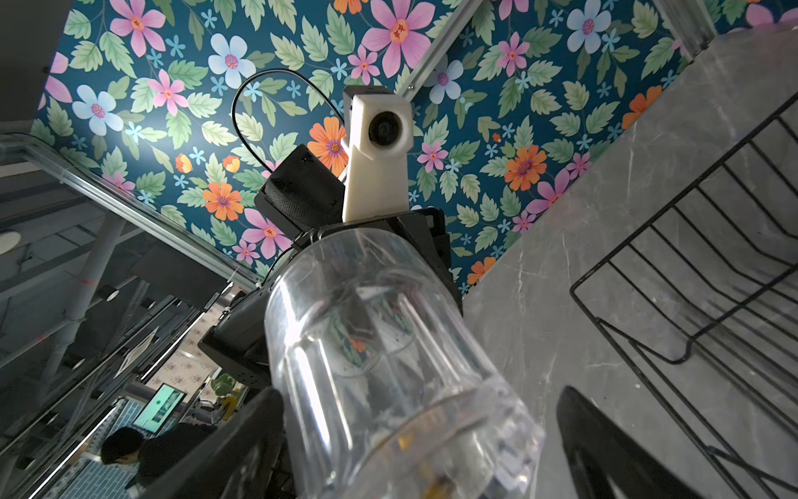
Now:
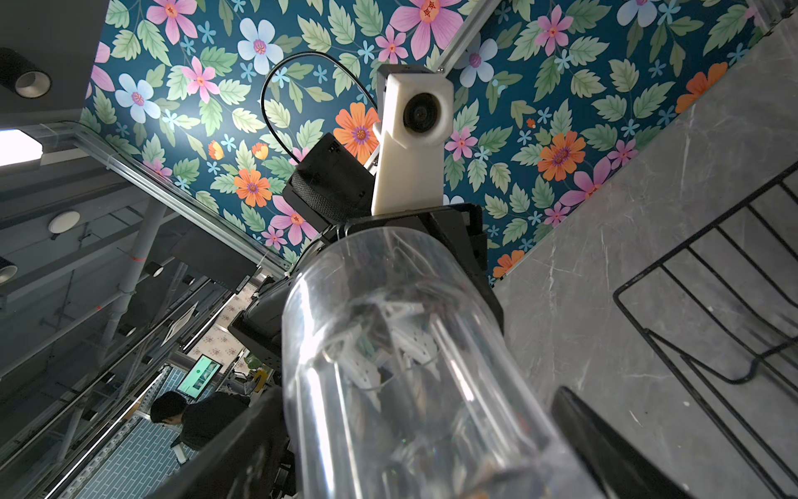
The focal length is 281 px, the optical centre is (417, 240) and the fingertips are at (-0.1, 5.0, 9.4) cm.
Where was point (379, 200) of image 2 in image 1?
[349, 207]
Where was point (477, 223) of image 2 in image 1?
[440, 225]
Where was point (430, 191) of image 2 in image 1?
[396, 199]
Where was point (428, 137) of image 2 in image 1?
[392, 150]
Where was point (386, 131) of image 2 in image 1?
[354, 145]
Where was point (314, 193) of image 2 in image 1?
[287, 201]
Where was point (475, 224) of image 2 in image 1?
[438, 226]
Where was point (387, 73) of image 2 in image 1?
[352, 94]
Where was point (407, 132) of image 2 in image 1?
[372, 145]
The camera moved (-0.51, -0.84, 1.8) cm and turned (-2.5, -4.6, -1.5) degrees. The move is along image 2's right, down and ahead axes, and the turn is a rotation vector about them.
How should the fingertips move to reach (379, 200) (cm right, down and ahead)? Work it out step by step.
Match in image 1: (349, 207)
Lens distortion: small
With the camera's turn undone = (349, 207) rotated by (2.5, 4.6, 1.5) degrees = (373, 194)
Disparity in x = 373 − 379 = -6 px, too small to triangulate
Estimated depth ≈ 17.7 cm
Right of the camera = (x − centre x) × depth ÷ focal length = (379 − 417) × 17.7 ÷ 281 = -2.4 cm
Down from the camera = (y − centre y) × depth ÷ focal length = (200 − 240) × 17.7 ÷ 281 = -2.5 cm
Offset = (right, down, depth) − fingertips = (-2.4, -2.5, 17.7) − (-0.1, 5.0, 9.4) = (-2.3, -7.5, 8.3) cm
Would closing now pinch that exact spot? no
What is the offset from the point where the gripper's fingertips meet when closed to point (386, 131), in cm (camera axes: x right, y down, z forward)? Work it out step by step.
Match in image 1: (354, 145)
Lens distortion: small
With the camera's turn undone = (354, 145) rotated by (2.5, 4.6, 1.5) degrees = (379, 131)
Disparity in x = 379 − 386 = -7 px, too small to triangulate
Estimated depth ≈ 15.4 cm
Right of the camera ≈ -1.7 cm
Down from the camera ≈ -5.6 cm
Offset = (right, down, depth) − fingertips = (-1.7, -5.6, 15.4) − (-0.1, 5.0, 9.4) = (-1.6, -10.6, 6.0) cm
Would closing now pinch that exact spot? no
